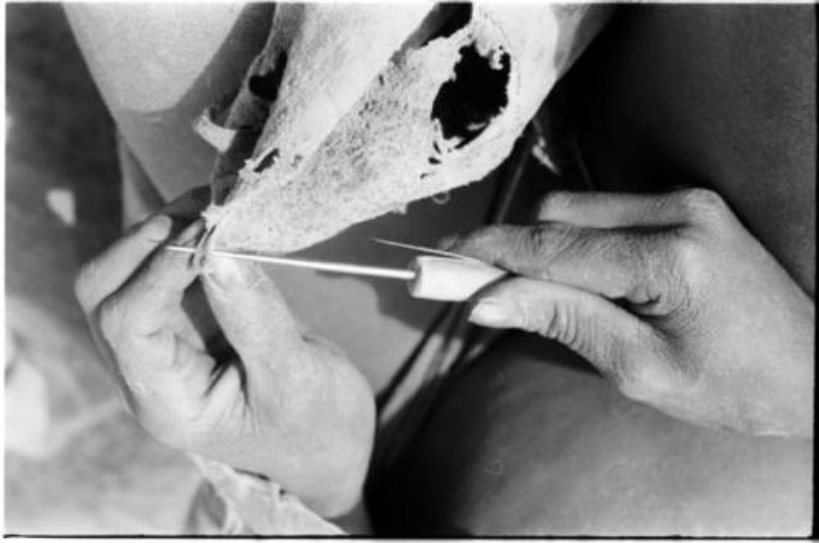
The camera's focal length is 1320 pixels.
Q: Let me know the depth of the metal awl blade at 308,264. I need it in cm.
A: 39.6
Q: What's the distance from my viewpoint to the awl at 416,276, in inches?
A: 15.7
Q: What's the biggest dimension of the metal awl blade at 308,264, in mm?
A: 75
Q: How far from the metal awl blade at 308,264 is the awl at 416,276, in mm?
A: 33
